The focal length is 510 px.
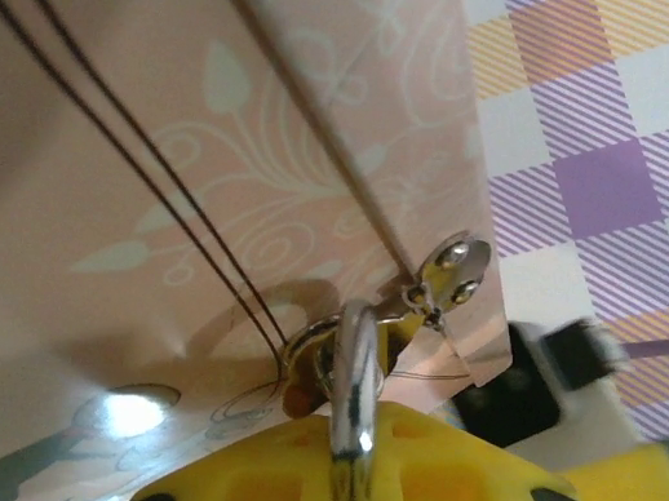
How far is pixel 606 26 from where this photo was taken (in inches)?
20.88

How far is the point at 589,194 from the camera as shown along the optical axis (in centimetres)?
52.5

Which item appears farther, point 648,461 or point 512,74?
point 512,74

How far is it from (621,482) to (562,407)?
0.287 ft

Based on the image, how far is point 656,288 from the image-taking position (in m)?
0.501

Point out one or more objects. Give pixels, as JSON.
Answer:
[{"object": "padlock", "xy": [353, 371]}]

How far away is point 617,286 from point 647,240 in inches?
2.15

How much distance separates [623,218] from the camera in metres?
0.514

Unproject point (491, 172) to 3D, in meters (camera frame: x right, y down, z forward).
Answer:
(0.173, -0.086, 0.553)

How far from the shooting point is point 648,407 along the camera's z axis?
0.495 meters

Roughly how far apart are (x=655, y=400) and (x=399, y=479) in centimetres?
54.1

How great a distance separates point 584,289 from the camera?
20.45 inches

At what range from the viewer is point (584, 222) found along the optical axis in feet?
1.719

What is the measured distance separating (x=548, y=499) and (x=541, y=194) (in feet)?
1.719

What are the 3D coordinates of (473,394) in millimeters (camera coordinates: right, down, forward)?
(55, 57, 200)

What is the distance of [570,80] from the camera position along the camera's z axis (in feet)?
1.762

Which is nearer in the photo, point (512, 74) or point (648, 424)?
point (648, 424)

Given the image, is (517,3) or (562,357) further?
(517,3)
